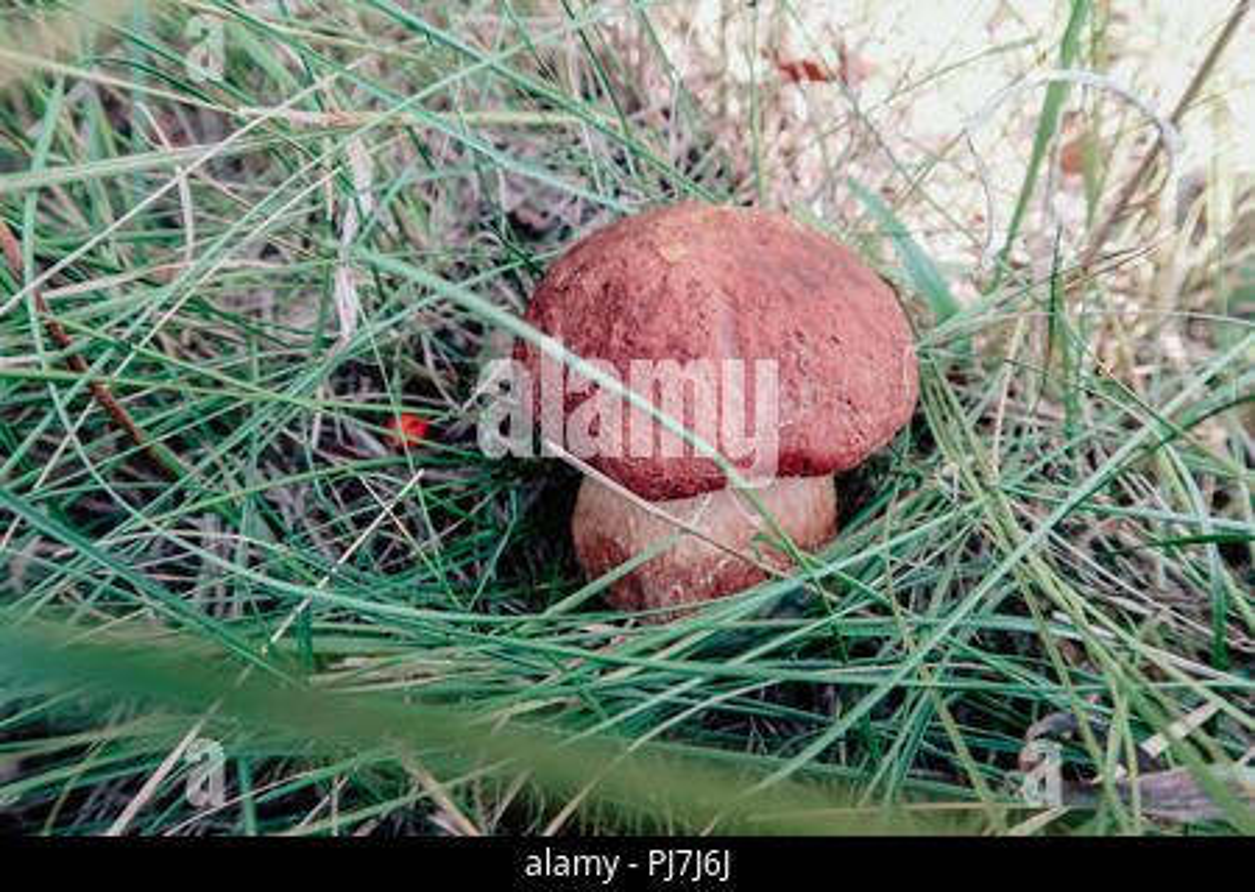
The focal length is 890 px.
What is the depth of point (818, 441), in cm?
23.1
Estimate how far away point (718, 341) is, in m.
0.22
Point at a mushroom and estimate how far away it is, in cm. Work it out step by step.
Position in the image: (684, 355)
Endpoints: (645, 617), (773, 216)
Apparent span = √((773 - 645)² + (617 - 216)²) = 421 px
True span ≈ 10.8 cm
Distance = focal length · true span / apparent span = 890 · 10.8 / 421 = 22.8 cm
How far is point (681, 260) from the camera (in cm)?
22.6
